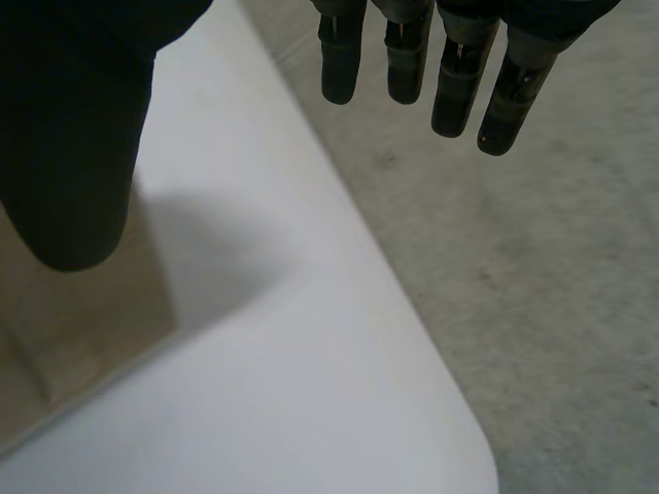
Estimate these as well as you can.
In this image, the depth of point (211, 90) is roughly 38.1 cm.
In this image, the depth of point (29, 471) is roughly 12.7 cm.
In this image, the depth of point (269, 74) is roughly 55.0 cm.
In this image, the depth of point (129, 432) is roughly 15.7 cm.
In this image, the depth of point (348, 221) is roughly 52.9 cm.
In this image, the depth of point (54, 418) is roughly 14.0 cm.
